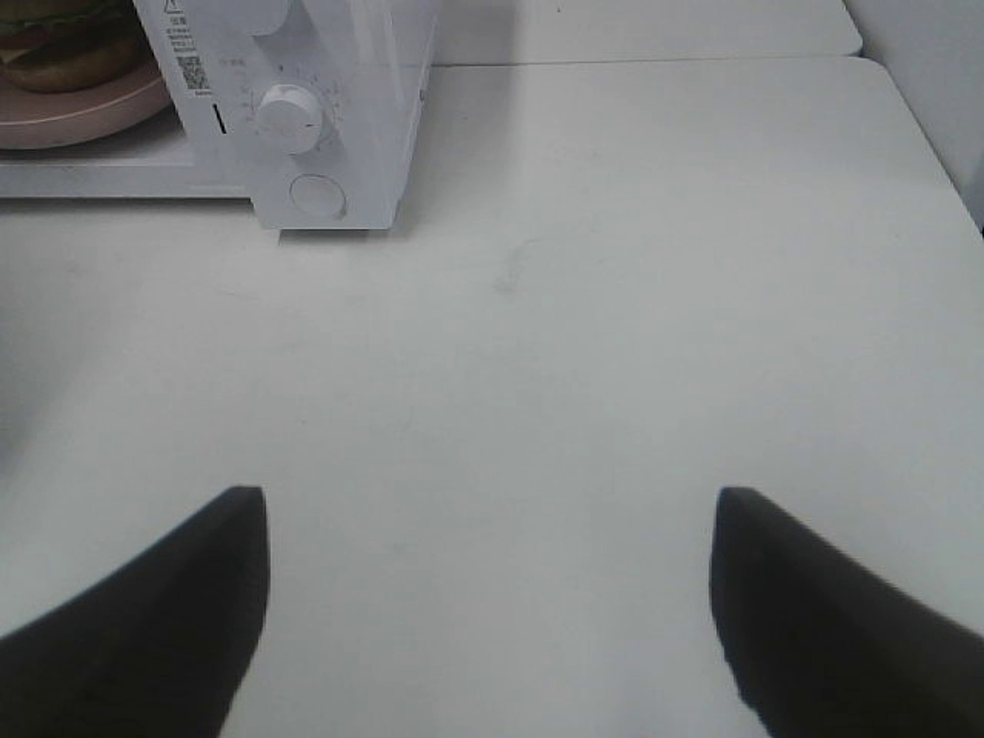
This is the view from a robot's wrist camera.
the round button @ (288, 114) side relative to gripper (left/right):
left
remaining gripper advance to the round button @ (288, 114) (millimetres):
363
